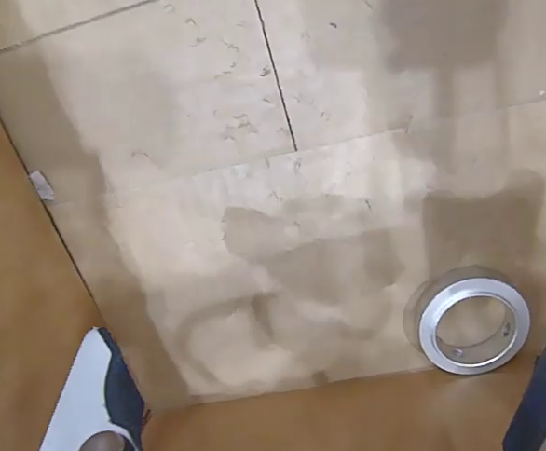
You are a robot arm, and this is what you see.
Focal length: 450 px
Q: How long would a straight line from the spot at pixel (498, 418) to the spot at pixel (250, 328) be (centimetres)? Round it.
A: Looks like 12 cm.
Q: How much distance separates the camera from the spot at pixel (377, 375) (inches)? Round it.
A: Depth: 8 in.
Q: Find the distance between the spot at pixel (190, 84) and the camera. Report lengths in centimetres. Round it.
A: The spot at pixel (190, 84) sits about 19 cm away.
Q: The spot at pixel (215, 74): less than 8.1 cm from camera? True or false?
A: False.
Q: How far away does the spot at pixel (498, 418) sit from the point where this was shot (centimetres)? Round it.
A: The depth is 16 cm.
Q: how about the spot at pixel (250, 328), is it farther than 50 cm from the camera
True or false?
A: False.
